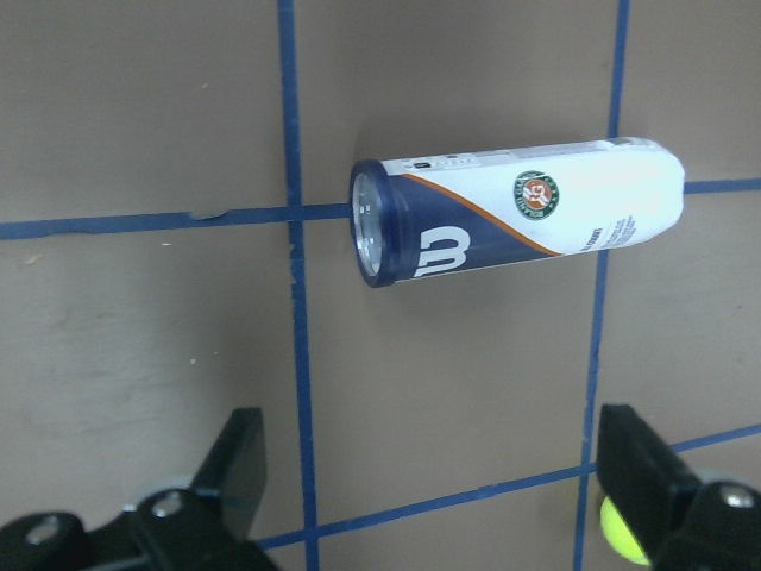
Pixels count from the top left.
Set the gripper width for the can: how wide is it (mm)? 69mm.
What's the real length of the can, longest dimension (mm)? 217mm.
